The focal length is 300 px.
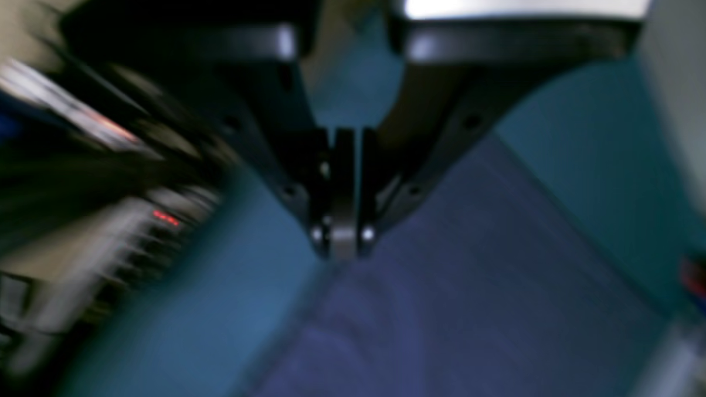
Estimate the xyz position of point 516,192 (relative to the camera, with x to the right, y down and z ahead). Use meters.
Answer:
(0.148, -0.005, 0.282)

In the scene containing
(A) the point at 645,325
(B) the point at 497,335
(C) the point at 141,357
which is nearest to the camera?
(C) the point at 141,357

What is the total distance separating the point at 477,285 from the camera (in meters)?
0.286

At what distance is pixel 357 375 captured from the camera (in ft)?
0.803

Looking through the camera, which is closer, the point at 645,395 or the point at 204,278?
the point at 204,278

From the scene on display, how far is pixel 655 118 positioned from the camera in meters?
0.344

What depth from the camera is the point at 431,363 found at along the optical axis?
279 mm

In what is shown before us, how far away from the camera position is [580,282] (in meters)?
0.339

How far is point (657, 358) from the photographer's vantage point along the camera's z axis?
0.435 meters

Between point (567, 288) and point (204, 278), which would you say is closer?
point (204, 278)

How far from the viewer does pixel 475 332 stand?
11.62 inches

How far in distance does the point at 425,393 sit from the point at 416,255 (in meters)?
0.130

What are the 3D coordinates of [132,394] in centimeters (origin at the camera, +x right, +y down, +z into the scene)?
(-12.8, 11.4, 18.2)

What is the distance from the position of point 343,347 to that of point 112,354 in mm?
146

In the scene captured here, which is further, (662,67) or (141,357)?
(662,67)

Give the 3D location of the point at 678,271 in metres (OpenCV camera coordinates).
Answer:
(0.433, 0.097, 0.416)

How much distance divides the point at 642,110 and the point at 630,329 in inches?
10.41

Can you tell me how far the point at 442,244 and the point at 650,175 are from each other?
0.917ft

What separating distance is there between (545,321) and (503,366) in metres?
0.064

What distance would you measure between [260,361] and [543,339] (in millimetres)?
293

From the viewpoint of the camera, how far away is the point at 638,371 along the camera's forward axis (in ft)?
1.381

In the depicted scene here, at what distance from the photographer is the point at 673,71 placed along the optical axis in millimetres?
349

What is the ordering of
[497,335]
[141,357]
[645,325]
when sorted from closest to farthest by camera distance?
[141,357] → [497,335] → [645,325]
